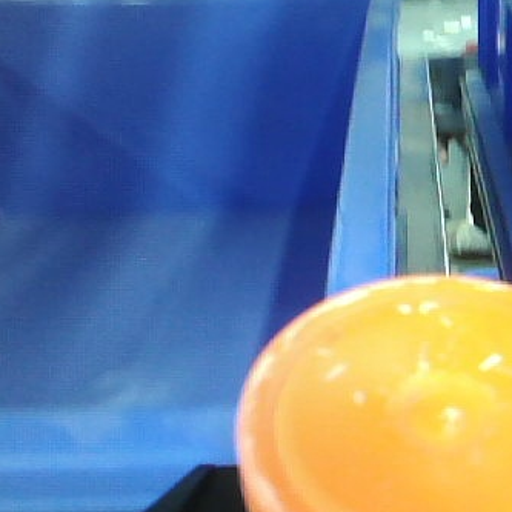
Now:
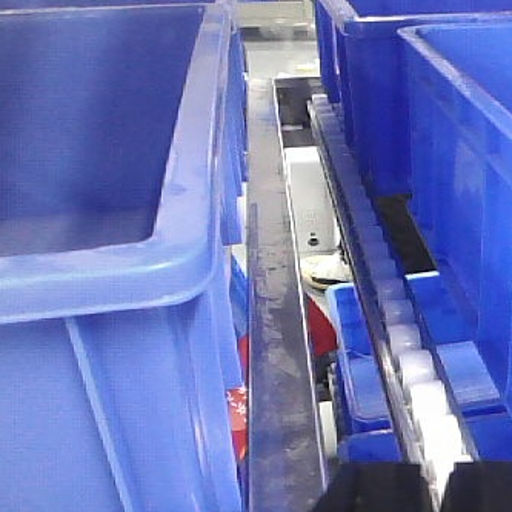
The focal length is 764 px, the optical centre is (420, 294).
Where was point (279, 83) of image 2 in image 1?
[432, 61]
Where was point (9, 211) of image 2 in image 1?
[154, 202]
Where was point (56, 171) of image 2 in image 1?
[203, 164]
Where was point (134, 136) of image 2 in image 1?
[285, 131]
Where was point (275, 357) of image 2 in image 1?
hidden
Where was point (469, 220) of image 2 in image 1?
out of view
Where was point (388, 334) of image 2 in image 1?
out of view
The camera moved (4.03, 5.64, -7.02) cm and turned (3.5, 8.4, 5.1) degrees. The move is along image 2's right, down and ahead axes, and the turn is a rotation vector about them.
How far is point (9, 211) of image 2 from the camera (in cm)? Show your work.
Same point in image 1: (154, 202)
Lens distortion: too large to triangulate
Depth ≈ 65.7 cm
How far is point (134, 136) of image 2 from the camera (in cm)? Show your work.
Same point in image 1: (285, 131)
Lens distortion: small
Corrected for the turn = (285, 131) rotated by (-3.5, -8.4, -5.1) degrees = (155, 192)
Parallax in y = 192 - 136 = 56 px
Pixels from centre = 192 - 294 = -102 px
Depth = (focal length · move down - pixels from centre · move ahead) / parallax = (764 · 5.64 - (-102) · (-7.02)) / 56 = (4308.96 - 716.04) / 56 = 3592.92 / 56 = 64.2 cm
